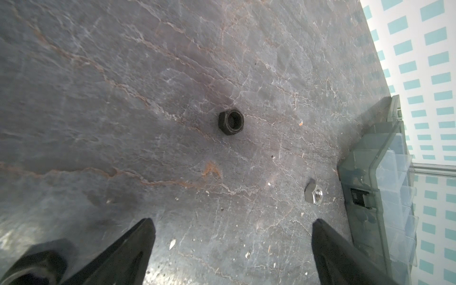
Is it false or true that the black hex nut at pixel (231, 122) lies on the side of the small silver nut at pixel (314, 194) opposite the left? false
Splitting the photo into two halves along a vertical line through the gripper, is the small silver nut at pixel (314, 194) found in the right or left part? right
